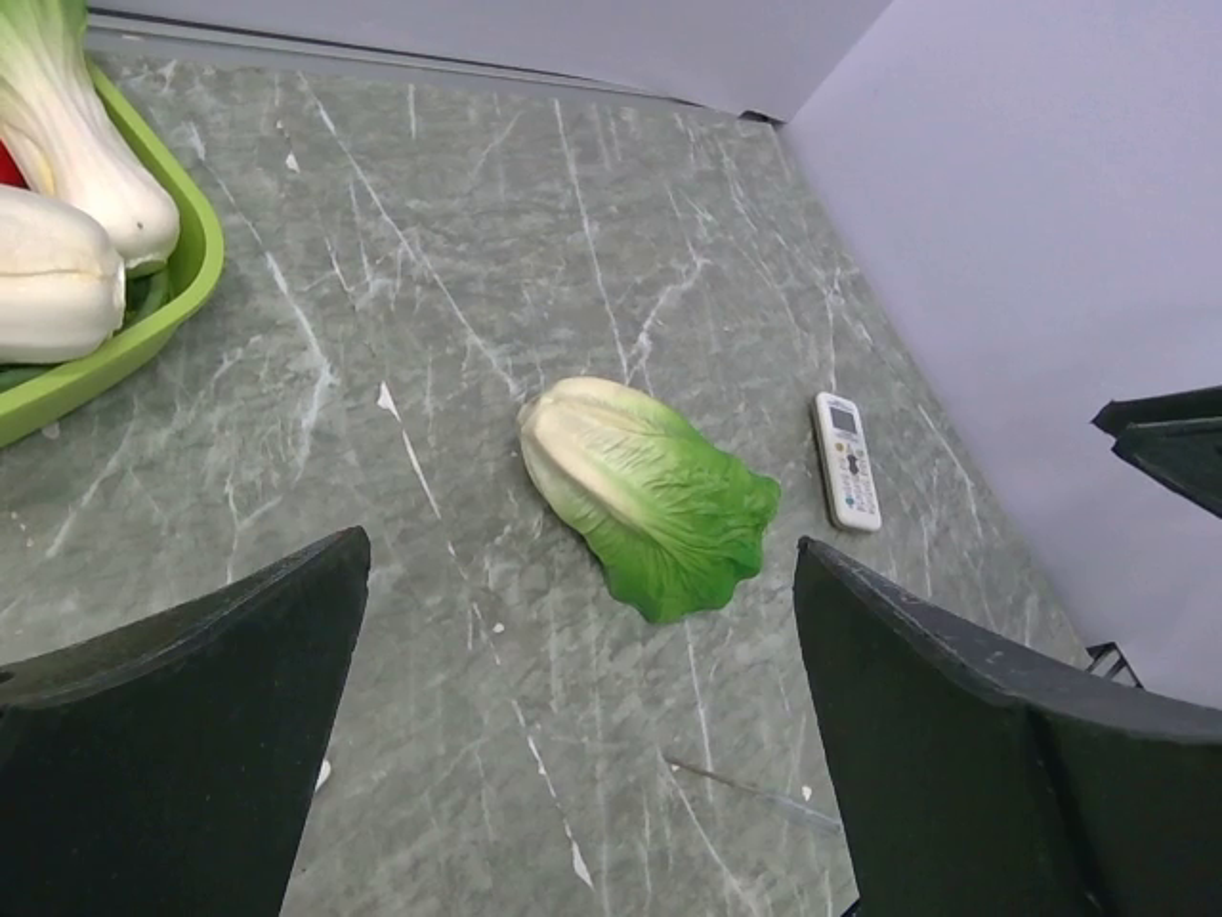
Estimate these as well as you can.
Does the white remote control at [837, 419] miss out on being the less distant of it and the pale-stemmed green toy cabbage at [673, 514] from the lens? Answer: yes
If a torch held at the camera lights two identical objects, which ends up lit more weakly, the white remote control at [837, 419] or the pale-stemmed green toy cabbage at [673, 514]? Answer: the white remote control
